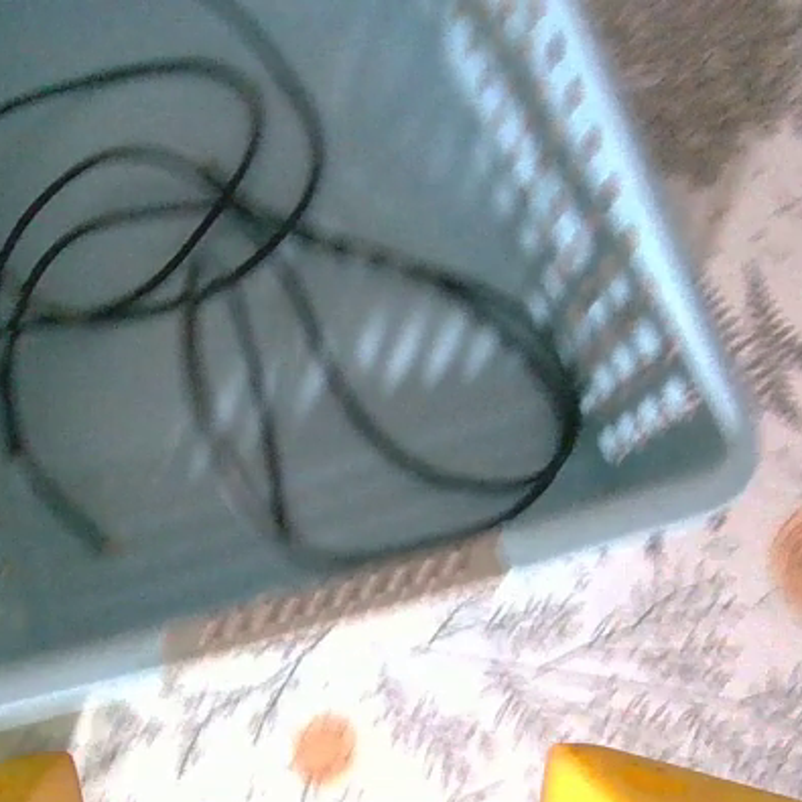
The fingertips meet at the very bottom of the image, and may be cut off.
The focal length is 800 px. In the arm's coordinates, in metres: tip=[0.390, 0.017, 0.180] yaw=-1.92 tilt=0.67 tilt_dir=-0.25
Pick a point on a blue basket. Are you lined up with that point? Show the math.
Blue basket: at (488, 157)
Going straight down, the gripper lands at: (350, 713)
Offset right in the picture ≈ 0.056 m
Offset up in the picture ≈ 0.189 m
Picture right, in the arm's axes = (cos(yaw), sin(yaw)) = (cos(-1.92), sin(-1.92)) = (-0.342, -0.940)
Picture up, in the arm's axes = (-sin(yaw), cos(yaw)) = (0.940, -0.342)
Move = offset right × picture right + offset up × picture up = 0.056 × (-0.342, -0.940) + 0.189 × (0.940, -0.342) = (0.159, -0.117) m
New position = tip + move = (0.390, 0.017) + (0.159, -0.117) = (0.549, -0.100) m
Length of the move = √(0.159² + (-0.117)²) = 0.197 m
Lined up (within 0.02 m)? 0.197 ≥ 0.02, so no
